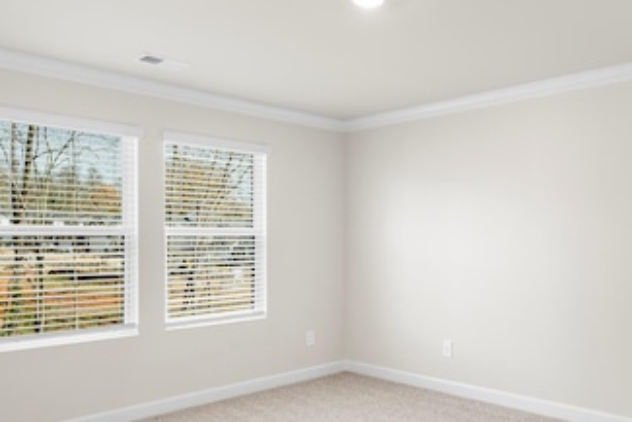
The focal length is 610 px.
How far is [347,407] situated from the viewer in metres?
4.34

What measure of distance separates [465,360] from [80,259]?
8.98 ft

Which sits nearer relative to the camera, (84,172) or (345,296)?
(84,172)

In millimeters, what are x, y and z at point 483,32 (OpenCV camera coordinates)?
(869, -922, 3077)

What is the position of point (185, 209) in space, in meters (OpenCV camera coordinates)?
(-0.91, 0.00, 4.69)

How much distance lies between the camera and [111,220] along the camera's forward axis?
4.36 m

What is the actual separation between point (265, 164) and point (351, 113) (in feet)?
2.73

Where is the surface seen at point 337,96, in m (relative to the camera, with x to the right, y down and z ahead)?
(0.18, -0.84, 4.60)

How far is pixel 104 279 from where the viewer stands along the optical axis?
14.1 ft

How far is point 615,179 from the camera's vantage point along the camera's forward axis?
11.7 feet

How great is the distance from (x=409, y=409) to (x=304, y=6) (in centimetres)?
277

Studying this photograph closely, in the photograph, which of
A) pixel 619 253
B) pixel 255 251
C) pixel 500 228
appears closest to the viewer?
pixel 619 253

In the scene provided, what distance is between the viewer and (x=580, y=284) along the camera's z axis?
3.72m

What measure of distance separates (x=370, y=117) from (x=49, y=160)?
2.42m

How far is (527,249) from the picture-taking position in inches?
159

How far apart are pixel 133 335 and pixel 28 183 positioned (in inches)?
45.3

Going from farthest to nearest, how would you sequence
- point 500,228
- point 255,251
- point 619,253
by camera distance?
point 255,251 > point 500,228 > point 619,253

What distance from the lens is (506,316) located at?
13.7ft

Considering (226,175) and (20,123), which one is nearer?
(20,123)

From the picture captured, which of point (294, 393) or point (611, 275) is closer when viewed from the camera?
point (611, 275)

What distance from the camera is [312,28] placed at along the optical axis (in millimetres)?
3173

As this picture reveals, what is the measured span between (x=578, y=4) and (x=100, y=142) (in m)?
3.11

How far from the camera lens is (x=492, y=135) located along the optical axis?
170 inches
